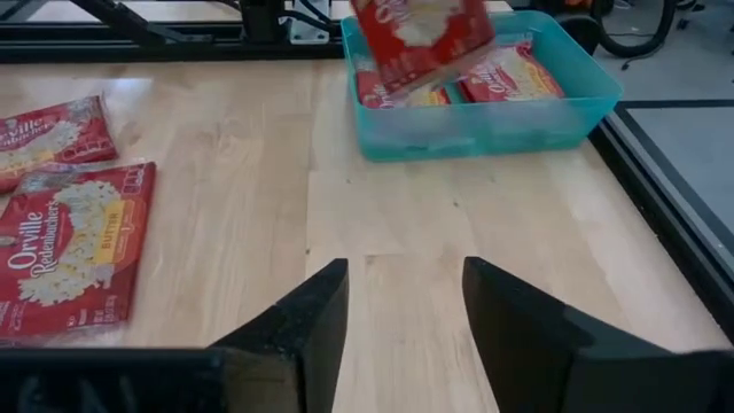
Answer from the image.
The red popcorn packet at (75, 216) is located thirty-one centimetres from the end effector's fingertips.
